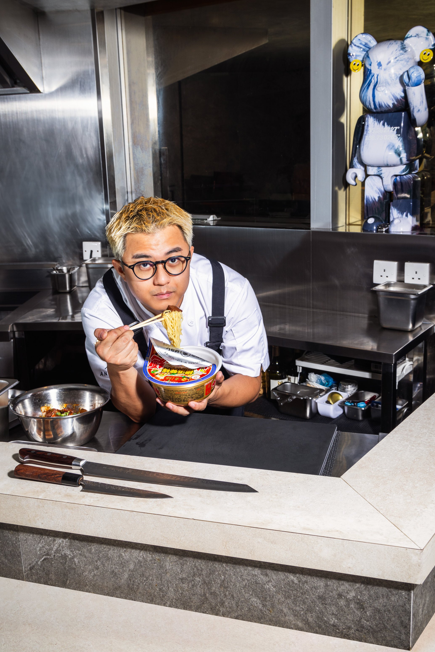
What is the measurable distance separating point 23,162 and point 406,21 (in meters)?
2.07

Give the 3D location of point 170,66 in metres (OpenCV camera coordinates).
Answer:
(-0.25, -1.38, 3.48)

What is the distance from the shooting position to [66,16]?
11.1 feet

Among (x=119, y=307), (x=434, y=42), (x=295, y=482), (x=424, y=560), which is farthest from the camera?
(x=434, y=42)

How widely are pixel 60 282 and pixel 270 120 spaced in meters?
1.34

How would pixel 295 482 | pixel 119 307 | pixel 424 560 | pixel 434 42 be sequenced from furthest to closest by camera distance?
pixel 434 42
pixel 119 307
pixel 295 482
pixel 424 560

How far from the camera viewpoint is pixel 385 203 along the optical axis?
2.87m

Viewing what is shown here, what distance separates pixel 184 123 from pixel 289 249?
3.16ft

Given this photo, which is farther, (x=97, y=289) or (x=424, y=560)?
(x=97, y=289)

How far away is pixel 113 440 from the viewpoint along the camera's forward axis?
157 cm

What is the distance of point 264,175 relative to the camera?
10.6ft

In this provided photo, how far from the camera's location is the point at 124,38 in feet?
11.4

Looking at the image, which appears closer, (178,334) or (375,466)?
(375,466)

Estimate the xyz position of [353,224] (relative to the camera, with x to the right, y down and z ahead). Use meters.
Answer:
(0.64, -0.48, 3.10)

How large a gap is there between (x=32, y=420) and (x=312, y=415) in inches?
62.5

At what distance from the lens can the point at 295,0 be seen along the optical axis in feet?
9.83

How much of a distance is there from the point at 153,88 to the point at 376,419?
84.1 inches

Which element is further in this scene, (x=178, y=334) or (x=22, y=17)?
(x=22, y=17)

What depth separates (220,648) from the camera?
1.04m

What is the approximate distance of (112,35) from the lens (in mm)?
3476

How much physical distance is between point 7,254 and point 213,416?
2.50 meters

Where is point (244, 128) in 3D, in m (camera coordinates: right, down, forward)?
(0.13, -0.98, 3.25)

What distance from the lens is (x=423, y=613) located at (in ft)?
3.42
